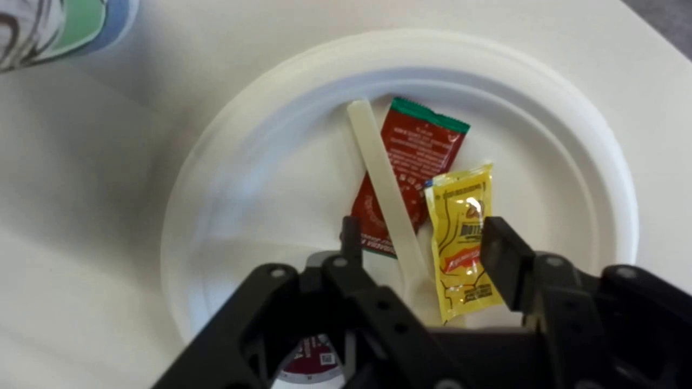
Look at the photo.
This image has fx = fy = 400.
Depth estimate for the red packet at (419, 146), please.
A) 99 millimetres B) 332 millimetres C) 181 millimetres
C) 181 millimetres

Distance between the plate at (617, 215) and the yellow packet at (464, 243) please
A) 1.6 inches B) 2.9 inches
B) 2.9 inches

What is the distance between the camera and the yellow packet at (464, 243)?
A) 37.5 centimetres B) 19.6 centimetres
B) 19.6 centimetres

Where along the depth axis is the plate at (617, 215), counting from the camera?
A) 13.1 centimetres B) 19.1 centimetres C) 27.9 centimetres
B) 19.1 centimetres

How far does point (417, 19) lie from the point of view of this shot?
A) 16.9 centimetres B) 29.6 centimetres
A) 16.9 centimetres

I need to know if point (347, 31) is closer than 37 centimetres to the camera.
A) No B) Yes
B) Yes

